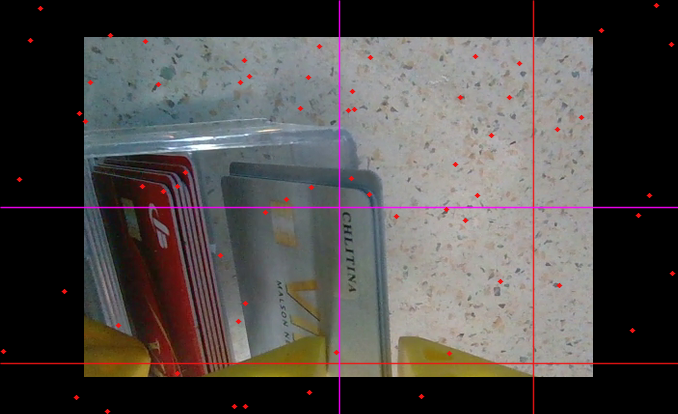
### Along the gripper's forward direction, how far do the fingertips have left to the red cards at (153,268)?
about 11 millimeters

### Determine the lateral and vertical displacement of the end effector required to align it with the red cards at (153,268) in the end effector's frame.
53 millimeters left, 18 millimeters up

